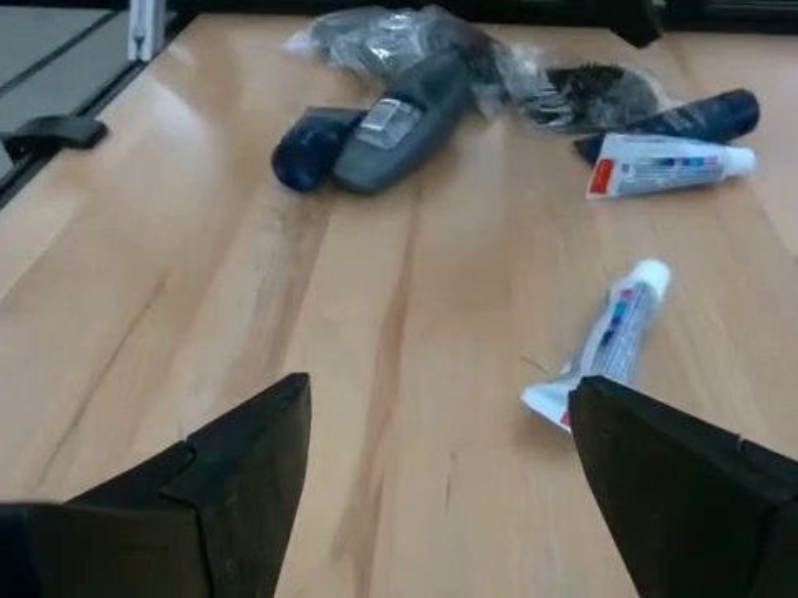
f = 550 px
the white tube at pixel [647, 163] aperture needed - 3.0 cm
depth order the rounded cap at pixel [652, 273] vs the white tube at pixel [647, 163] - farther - the white tube
